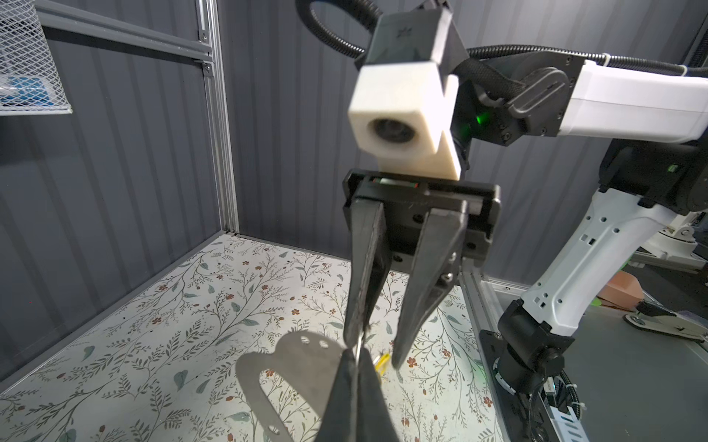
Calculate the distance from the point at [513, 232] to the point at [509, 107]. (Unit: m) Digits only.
0.576

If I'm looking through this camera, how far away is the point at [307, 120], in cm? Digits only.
65.3

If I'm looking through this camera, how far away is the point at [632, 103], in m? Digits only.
0.227

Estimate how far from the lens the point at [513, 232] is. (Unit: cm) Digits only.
66.3

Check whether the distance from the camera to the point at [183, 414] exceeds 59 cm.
no

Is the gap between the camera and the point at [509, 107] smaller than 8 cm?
no

